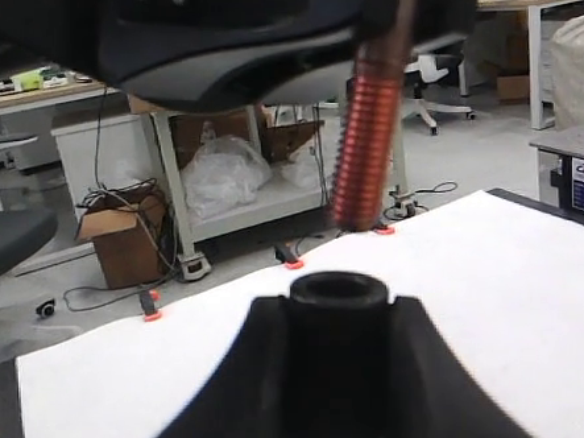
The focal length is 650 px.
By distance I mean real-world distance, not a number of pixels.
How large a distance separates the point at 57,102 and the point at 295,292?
2.50 m

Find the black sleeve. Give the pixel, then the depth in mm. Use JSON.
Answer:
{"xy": [338, 381], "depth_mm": 104}

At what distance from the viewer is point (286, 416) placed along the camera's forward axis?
9.2 centimetres

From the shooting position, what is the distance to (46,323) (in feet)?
7.12

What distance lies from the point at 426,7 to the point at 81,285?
95.52 inches

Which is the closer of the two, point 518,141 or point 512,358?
point 512,358

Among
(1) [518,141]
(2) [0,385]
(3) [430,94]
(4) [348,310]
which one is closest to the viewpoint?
(4) [348,310]

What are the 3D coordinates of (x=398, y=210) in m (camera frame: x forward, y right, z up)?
(2.470, 0.413, 0.032)

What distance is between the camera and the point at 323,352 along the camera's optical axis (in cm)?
10.3

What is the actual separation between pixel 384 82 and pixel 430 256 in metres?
0.60

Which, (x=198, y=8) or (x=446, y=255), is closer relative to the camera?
(x=198, y=8)

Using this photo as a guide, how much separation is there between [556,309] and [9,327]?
1.93m

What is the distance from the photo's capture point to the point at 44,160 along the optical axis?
11.745 ft

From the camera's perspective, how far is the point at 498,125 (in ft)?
10.78

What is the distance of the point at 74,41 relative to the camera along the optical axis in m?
0.15

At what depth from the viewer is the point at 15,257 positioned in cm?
183.8

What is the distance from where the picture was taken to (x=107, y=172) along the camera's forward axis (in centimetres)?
255.4

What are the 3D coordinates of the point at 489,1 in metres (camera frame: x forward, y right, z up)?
(3.032, 0.966, 1.059)
